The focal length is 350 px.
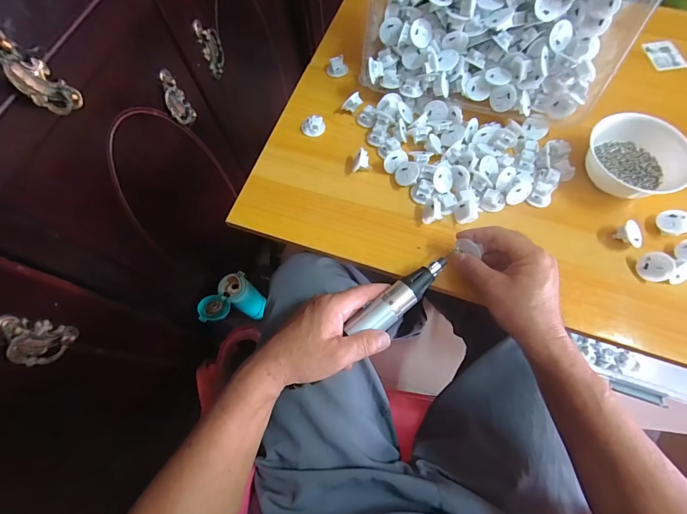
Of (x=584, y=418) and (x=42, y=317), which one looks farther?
(x=42, y=317)

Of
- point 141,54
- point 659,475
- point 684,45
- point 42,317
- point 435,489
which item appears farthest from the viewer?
point 684,45

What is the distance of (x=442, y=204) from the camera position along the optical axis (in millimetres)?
431

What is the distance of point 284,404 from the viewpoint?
0.38 meters

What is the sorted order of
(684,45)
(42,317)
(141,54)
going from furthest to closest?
(684,45)
(141,54)
(42,317)

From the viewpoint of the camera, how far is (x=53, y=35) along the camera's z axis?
1.004 ft

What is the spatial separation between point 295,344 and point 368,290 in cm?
9.7

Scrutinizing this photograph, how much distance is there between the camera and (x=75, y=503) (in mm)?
483

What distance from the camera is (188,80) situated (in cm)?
50.4

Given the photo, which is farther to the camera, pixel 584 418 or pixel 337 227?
pixel 337 227

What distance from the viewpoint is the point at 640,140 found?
1.436 ft

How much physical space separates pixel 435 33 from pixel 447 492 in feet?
1.82

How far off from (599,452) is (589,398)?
44 millimetres

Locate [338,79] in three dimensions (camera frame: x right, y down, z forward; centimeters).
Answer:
(-0.8, -26.9, 52.2)

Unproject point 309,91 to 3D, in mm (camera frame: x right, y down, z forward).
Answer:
(-51, -248, 518)

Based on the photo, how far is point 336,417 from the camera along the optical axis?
0.39 m

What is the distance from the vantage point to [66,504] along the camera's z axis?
47.1cm

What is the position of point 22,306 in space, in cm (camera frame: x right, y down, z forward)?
(-29.8, 4.6, 32.0)

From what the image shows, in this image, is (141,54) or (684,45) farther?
(684,45)

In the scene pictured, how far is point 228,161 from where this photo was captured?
63.8 centimetres

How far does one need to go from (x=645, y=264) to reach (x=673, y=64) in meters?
0.34

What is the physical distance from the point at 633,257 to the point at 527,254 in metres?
0.18

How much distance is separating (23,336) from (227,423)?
0.21m
